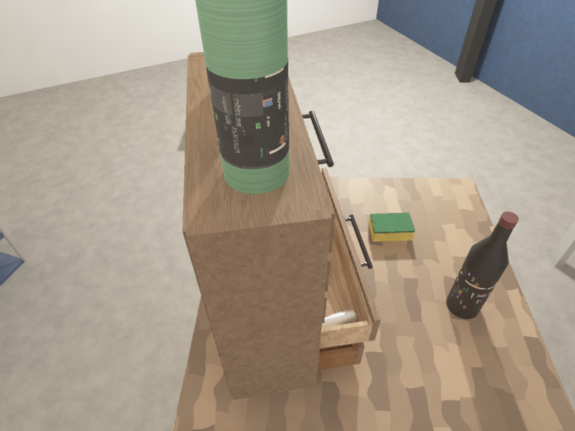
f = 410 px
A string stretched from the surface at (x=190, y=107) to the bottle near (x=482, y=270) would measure 64.1 cm.
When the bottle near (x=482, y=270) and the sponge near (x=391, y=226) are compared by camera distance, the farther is the sponge.
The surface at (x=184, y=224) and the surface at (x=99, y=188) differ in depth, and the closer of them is the surface at (x=184, y=224).
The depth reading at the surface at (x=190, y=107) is 66.3 cm.
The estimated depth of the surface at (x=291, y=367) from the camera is 76.0 cm.
